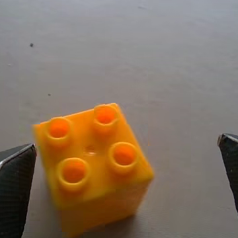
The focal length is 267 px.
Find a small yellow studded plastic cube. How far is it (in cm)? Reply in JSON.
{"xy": [93, 167], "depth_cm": 9.2}
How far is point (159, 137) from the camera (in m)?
0.139
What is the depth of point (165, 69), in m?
0.173
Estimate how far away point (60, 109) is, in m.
0.149
